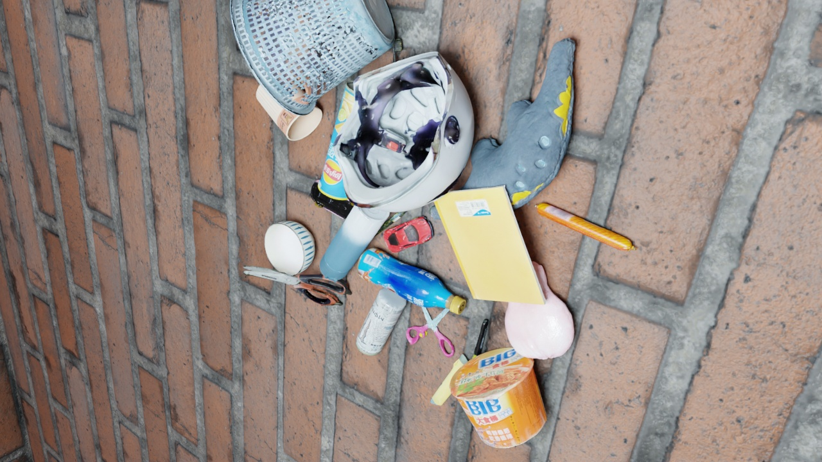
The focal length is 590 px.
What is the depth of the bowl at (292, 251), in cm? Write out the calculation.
Opposite edges: (289, 220), (289, 274)
Physical size parallel to the image plane ≈ 11.4 cm
Size in the image = 274 − 220 = 54 px
Depth = focal length × physical size ÷ size in the image = 590 × 11.4 ÷ 54 = 124.6 cm
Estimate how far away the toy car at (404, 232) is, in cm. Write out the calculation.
Opposite edges: (385, 243), (432, 225)
Physical size parallel to the image plane ≈ 9.1 cm
Size in the image = √((432 − 385)² + (243 − 225)²) = 50 px
Depth = focal length × physical size ÷ size in the image = 590 × 9.1 ÷ 50 = 107.4 cm
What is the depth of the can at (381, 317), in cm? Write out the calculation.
Opposite edges: (395, 292), (363, 353)
Physical size parallel to the image plane ≈ 13.6 cm
Size in the image = √((395 − 363)² + (353 − 292)²) = 69 px
Depth = focal length × physical size ÷ size in the image = 590 × 13.6 ÷ 69 = 116.3 cm
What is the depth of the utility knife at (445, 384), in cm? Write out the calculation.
Opposite edges: (466, 357), (435, 405)
Physical size parallel to the image plane ≈ 11.1 cm
Size in the image = √((466 − 435)² + (405 − 357)²) = 57 px
Depth = focal length × physical size ÷ size in the image = 590 × 11.1 ÷ 57 = 114.9 cm
